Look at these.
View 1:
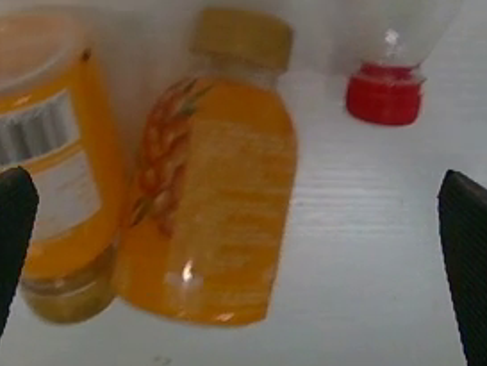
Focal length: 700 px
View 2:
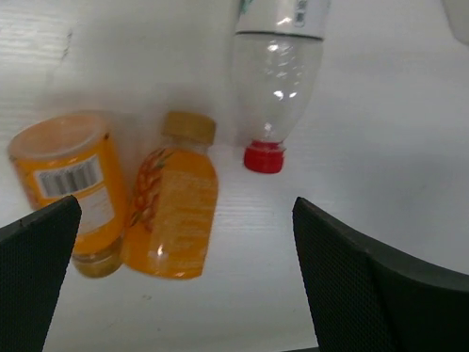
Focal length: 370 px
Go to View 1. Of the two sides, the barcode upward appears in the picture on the left.
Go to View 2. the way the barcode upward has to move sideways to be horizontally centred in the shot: right.
